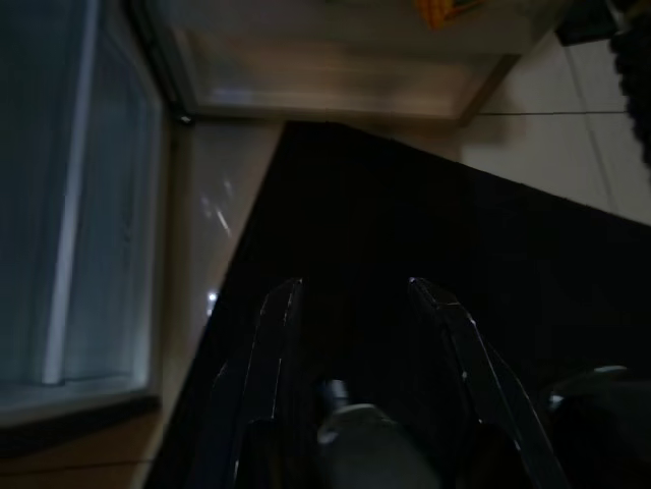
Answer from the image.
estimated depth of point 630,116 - 87.1 cm
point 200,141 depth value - 78.6 cm
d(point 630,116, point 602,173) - 16.4 cm
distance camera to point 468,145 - 82.7 cm
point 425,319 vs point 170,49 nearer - point 425,319
